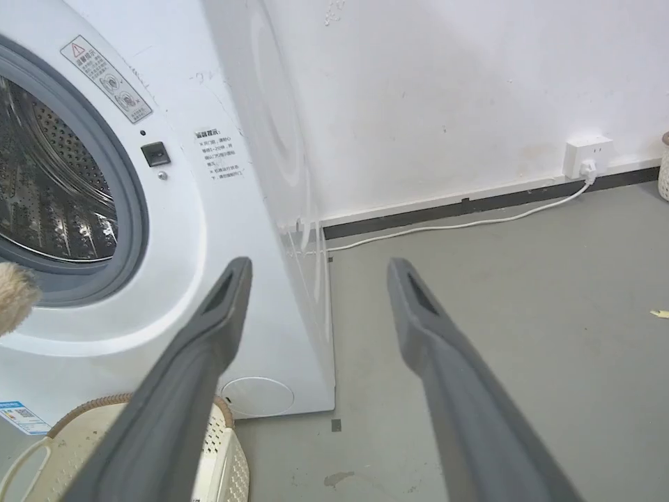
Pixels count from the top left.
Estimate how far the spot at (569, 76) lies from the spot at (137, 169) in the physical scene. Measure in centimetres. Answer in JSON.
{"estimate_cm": 91.3}
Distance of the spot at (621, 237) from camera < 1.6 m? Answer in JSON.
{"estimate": true}
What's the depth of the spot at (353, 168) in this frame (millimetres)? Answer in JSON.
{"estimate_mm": 890}
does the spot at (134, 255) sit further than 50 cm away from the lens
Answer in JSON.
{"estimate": false}
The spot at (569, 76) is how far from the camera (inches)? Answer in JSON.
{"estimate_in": 30.9}
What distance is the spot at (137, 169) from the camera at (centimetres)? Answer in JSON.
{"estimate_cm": 33.0}
